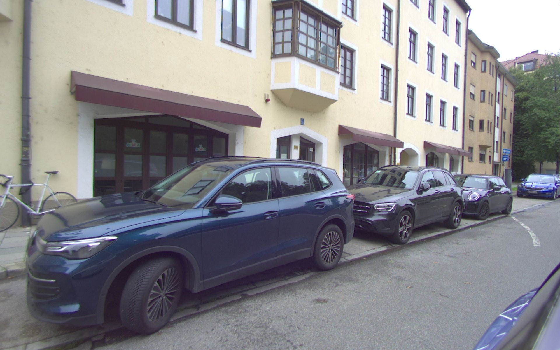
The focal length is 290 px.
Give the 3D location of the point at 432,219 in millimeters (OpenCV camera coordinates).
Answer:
(3799, 1108, 7019)

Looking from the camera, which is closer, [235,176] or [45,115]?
[235,176]

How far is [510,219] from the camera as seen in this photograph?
942cm

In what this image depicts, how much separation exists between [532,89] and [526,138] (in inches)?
347

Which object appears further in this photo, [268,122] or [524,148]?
[524,148]

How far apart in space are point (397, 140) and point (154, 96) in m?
12.5

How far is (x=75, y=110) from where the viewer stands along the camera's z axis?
6557 millimetres

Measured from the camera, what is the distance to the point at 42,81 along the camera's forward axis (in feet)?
20.2

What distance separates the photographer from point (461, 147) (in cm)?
2363

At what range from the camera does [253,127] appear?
390 inches

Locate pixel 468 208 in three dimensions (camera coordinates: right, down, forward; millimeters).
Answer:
(6131, 1138, 9221)

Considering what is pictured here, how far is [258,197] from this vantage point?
13.7 feet

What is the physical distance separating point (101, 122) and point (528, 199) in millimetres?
20359

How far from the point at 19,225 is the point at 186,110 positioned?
4.23 meters

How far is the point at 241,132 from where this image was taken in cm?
961

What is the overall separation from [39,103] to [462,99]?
2759cm

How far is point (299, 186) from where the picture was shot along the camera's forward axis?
4956 mm

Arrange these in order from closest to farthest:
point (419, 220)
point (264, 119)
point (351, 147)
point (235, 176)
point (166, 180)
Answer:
point (235, 176), point (166, 180), point (419, 220), point (264, 119), point (351, 147)

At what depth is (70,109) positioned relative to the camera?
6.49 metres

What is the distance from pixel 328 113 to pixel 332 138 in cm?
111

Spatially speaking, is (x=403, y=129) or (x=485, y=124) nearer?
(x=403, y=129)

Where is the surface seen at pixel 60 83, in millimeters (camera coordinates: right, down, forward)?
(-4742, -1861, 6352)

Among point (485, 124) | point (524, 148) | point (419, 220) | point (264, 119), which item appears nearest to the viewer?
point (419, 220)
